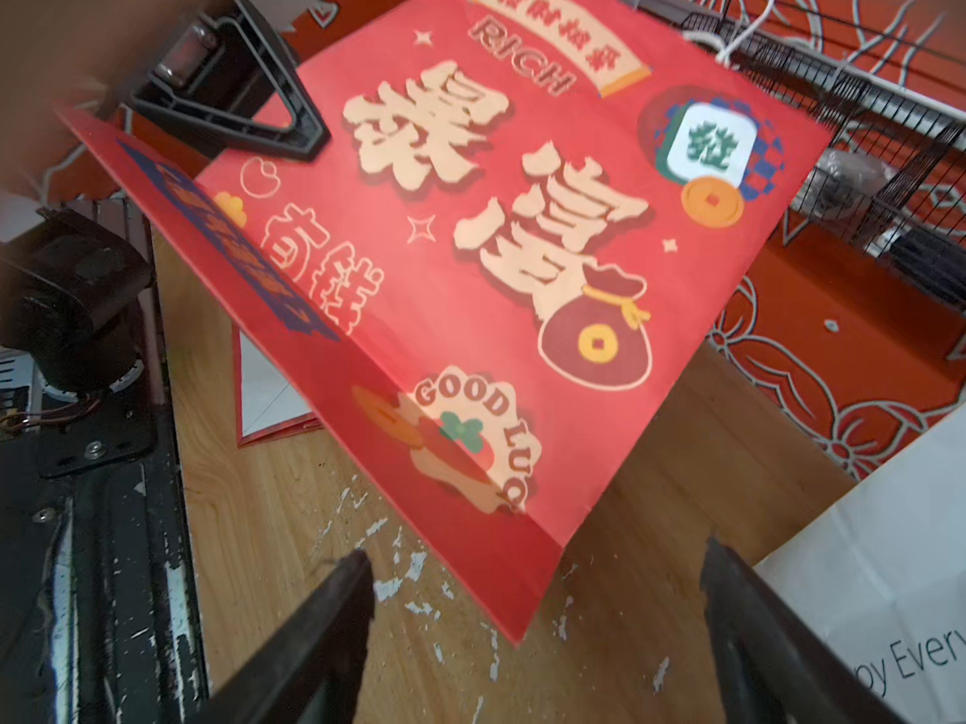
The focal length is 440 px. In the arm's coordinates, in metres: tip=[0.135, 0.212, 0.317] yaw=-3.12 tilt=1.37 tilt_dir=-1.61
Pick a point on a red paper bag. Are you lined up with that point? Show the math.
Red paper bag: pixel (481, 277)
Spot straight below the gripper: (519, 611)
Error right in the picture ≈ -0.025 m
Error up in the picture ≈ 0.105 m
Picture right, in the arm's axes = (cos(yaw), sin(yaw)) = (cos(-3.12), sin(-3.12)) = (-1.000, -0.022)
Picture up, in the arm's axes = (-sin(yaw), cos(yaw)) = (0.022, -1.000)
Move = error right * picture right + error up * picture up = -0.025 * (-1.000, -0.022) + 0.105 * (0.022, -1.000) = (0.027, -0.104) m
Target = tip + move = (0.135, 0.212) + (0.027, -0.104) = (0.162, 0.108) m
Distance to move = sqrt(0.027^2 + (-0.104)^2) = 0.107 m
Lined up (within 0.02 m)? 0.107 >= 0.02, so no
